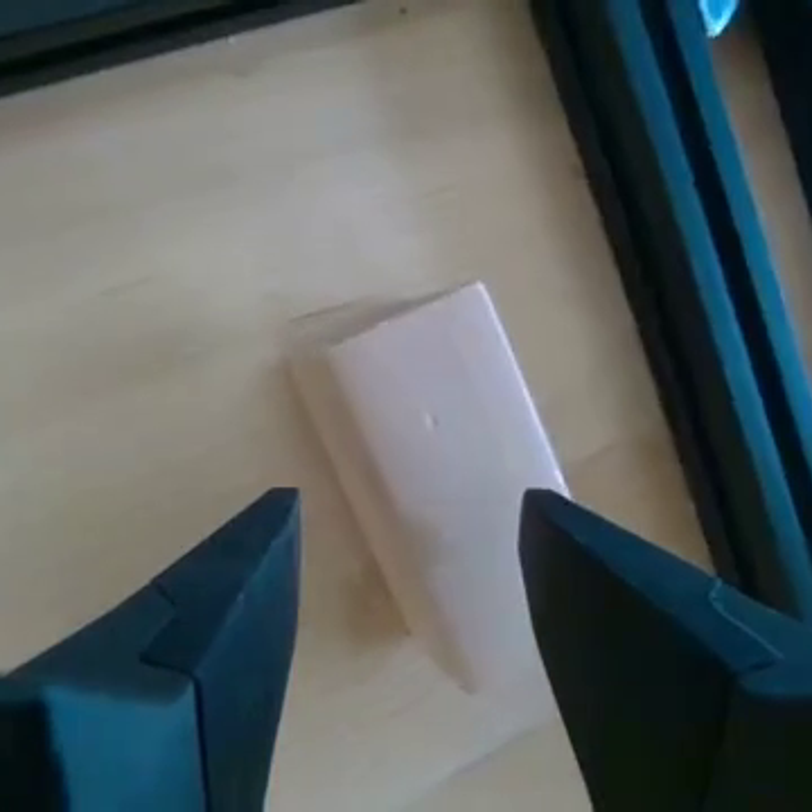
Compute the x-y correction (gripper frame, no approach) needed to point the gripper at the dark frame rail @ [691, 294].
6.3 centimeters right; 2.4 centimeters up
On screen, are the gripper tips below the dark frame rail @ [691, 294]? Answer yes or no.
yes
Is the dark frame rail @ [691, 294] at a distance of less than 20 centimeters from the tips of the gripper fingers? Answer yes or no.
yes
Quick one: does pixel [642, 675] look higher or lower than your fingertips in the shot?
lower
